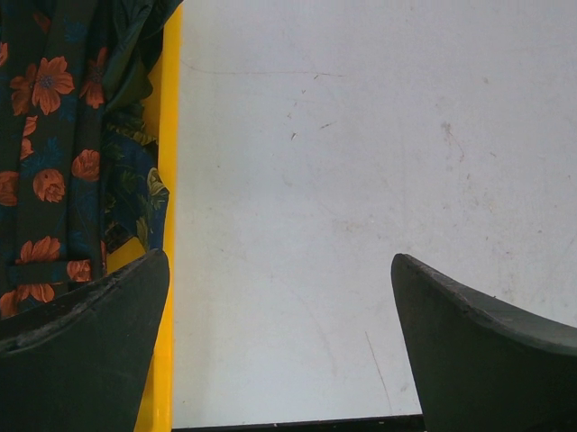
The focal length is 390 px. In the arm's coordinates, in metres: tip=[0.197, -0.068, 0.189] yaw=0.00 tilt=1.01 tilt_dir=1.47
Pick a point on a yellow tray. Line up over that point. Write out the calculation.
Yellow tray: pixel (161, 110)
Spot straight below the gripper: (244, 263)
Offset right in the image ≈ -0.063 m
Offset up in the image ≈ 0.106 m
Image right, in the arm's axes = (cos(yaw), sin(yaw)) = (cos(0.00), sin(0.00)) = (1.000, 0.000)
Image up, in the arm's axes = (-sin(yaw), cos(yaw)) = (0.000, 1.000)
Move = offset right × image right + offset up × image up = -0.063 × (1.000, 0.000) + 0.106 × (0.000, 1.000) = (-0.063, 0.106) m
New position = tip + move = (0.197, -0.068) + (-0.063, 0.106) = (0.134, 0.038) m
Distance to move = √((-0.063)² + 0.106²) = 0.123 m
Lined up before the move (within 0.02 m)? 0.123 ≥ 0.02, so no
